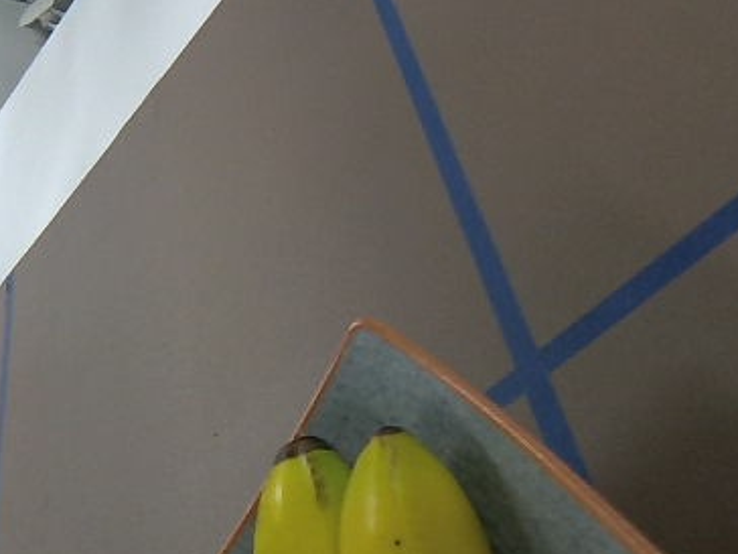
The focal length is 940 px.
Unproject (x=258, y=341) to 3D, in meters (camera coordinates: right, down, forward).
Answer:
(-0.053, 0.031, 0.446)

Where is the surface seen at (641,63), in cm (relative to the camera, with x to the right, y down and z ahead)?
(9.3, -7.3, 32.9)

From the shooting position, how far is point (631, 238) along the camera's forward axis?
0.998ft

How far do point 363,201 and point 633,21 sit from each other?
139mm

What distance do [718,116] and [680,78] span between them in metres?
0.023

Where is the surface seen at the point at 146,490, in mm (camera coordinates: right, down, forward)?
(-113, 109, 473)

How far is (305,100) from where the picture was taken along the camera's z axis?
0.497 metres

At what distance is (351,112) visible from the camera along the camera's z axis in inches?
18.05

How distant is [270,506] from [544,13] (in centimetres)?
22.5

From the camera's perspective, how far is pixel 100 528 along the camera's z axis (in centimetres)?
49.5

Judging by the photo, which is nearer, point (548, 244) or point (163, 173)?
point (548, 244)

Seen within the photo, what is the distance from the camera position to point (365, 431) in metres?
0.281

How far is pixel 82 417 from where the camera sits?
562 millimetres

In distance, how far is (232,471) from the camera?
1.387 ft

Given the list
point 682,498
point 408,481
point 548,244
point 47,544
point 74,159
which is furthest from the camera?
point 74,159

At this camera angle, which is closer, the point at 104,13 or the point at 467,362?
the point at 467,362

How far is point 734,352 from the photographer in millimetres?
264

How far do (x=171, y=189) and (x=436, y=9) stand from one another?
223 mm

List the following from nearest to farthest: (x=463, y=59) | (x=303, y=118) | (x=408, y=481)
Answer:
1. (x=408, y=481)
2. (x=463, y=59)
3. (x=303, y=118)

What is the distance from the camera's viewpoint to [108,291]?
59.9 centimetres

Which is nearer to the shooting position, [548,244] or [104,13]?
[548,244]

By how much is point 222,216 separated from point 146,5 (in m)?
0.660

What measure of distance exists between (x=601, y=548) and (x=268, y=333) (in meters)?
0.258
